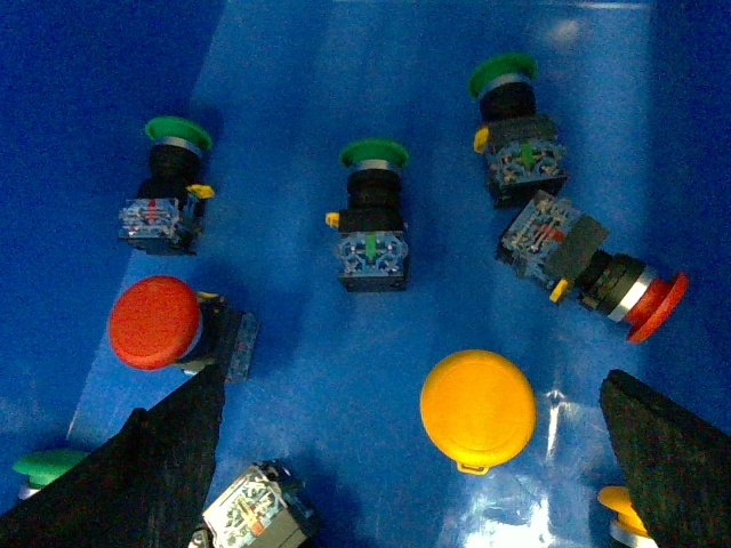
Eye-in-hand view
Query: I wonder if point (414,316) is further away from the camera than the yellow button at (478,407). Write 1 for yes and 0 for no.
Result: 1
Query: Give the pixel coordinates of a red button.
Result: (153,322)
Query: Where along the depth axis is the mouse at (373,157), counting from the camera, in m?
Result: no mouse visible
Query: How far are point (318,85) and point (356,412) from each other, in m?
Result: ~0.201 meters
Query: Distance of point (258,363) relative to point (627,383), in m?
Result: ~0.174 meters
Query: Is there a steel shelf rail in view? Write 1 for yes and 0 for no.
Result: 0
